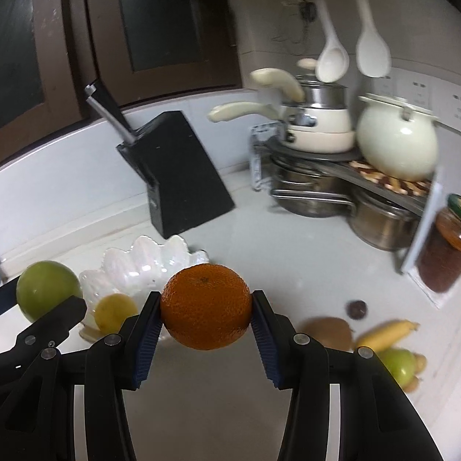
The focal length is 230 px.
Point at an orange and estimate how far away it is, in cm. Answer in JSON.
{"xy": [205, 304], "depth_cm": 9.8}
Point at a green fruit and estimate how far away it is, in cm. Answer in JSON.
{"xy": [47, 283], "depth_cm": 11.5}
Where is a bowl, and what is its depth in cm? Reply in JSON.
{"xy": [142, 270], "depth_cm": 34.5}
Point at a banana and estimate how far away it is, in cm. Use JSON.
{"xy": [382, 337], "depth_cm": 18.2}
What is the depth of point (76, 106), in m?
0.35
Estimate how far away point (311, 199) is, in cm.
37.0
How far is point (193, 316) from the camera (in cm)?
9.7
